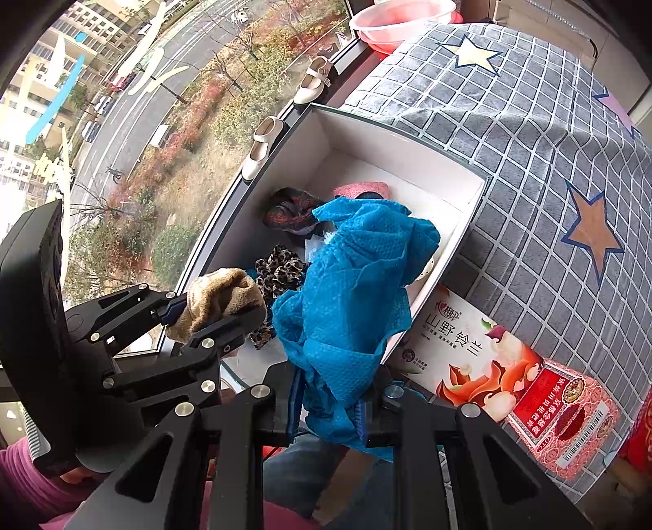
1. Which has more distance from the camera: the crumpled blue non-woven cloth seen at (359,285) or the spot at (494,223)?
spot at (494,223)
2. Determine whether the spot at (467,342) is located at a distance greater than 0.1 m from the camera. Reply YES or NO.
YES
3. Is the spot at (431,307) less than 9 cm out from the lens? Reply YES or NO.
NO
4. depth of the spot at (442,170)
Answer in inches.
8.5
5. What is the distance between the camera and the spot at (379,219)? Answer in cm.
8.9
